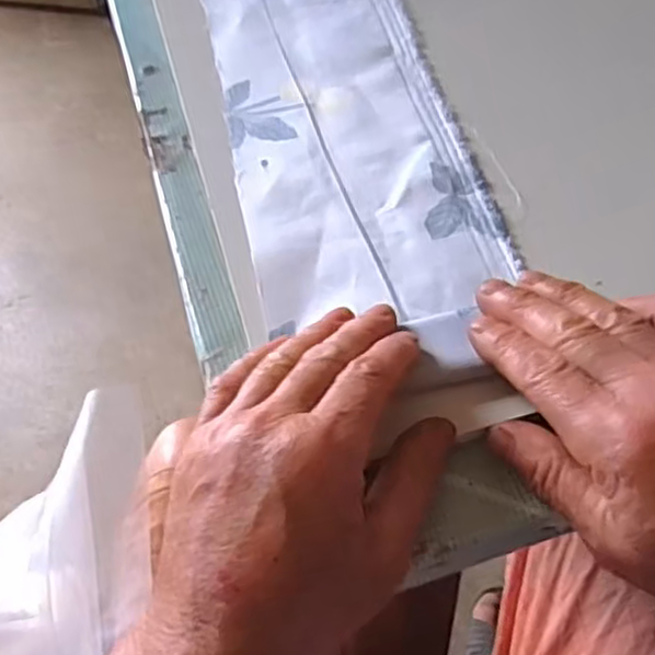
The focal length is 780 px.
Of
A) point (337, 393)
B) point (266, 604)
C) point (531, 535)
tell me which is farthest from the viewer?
point (531, 535)

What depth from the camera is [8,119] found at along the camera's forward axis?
152.7 cm

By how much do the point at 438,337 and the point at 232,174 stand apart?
0.16 metres

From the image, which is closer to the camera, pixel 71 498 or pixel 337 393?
pixel 337 393

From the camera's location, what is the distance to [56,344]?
3.805 ft

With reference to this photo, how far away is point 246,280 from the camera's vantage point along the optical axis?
15.13 inches

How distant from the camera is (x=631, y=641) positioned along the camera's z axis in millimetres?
436

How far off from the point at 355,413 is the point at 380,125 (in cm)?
22.4

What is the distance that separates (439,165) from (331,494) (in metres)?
0.22

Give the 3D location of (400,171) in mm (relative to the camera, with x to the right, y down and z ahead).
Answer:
(39, -83, 423)

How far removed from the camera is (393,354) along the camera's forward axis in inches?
12.20

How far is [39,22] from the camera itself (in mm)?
1714

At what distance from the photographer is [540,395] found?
298 mm

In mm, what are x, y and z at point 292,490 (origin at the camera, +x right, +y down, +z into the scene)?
(-11, 55, 261)

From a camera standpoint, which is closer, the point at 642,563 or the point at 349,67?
the point at 642,563

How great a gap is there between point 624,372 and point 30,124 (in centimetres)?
144.3

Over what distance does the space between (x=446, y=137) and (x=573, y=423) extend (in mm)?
209

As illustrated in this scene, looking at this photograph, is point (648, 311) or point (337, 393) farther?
point (648, 311)

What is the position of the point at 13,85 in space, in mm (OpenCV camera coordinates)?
(-621, -477, 1587)

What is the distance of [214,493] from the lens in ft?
0.89

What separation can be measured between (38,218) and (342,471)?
1.20 m

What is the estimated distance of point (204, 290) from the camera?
39.5 cm

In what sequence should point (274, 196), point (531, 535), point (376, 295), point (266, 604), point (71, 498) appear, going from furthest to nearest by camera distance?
point (71, 498) > point (274, 196) > point (376, 295) > point (531, 535) > point (266, 604)
